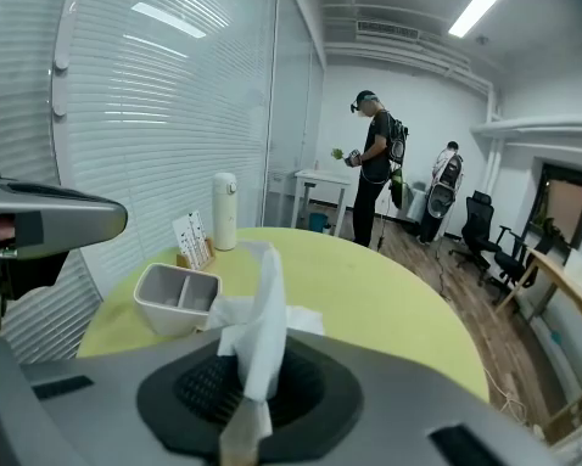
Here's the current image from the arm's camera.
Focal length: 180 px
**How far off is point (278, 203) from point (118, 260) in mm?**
1360 mm

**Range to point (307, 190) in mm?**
2583 mm

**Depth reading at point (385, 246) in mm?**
2350 mm

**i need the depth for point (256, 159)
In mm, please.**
1050 mm

